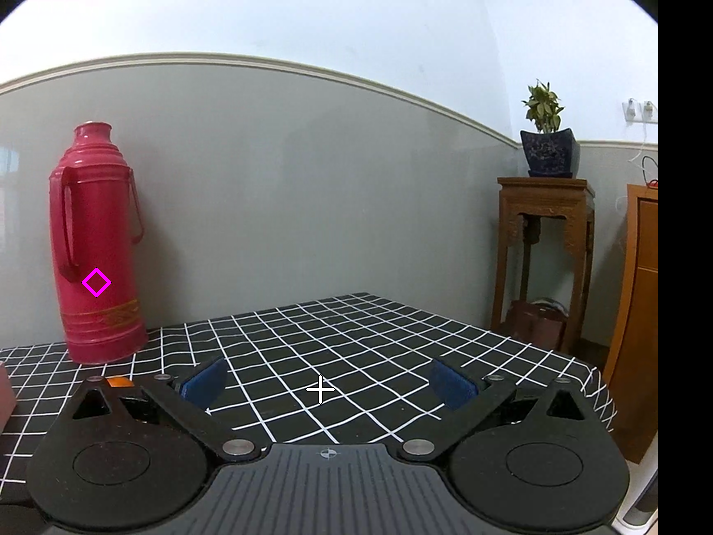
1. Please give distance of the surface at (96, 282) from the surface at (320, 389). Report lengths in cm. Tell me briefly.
Looks like 32.7 centimetres.
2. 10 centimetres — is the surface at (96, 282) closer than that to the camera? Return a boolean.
false
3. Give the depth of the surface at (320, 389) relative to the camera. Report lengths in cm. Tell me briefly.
I'd say 32.2 centimetres.
